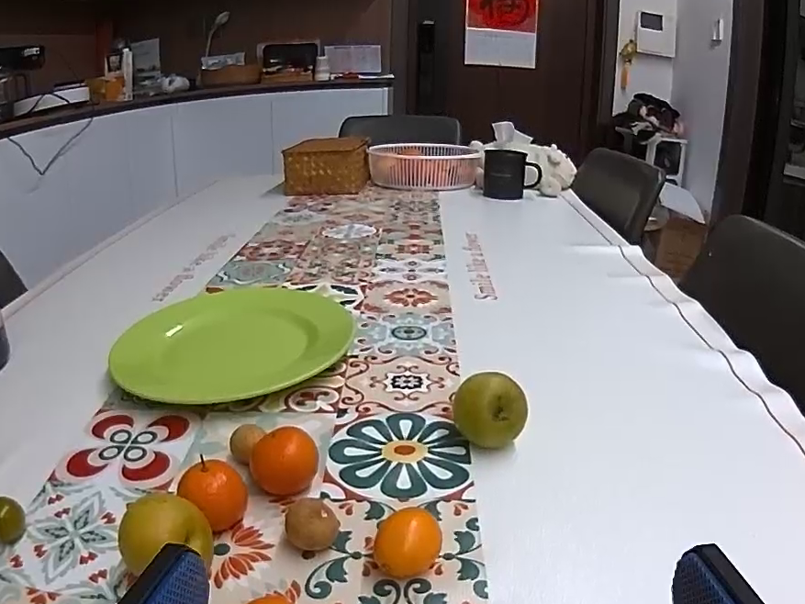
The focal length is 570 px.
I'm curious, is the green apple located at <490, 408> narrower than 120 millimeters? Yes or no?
yes
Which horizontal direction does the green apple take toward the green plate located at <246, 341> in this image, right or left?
left
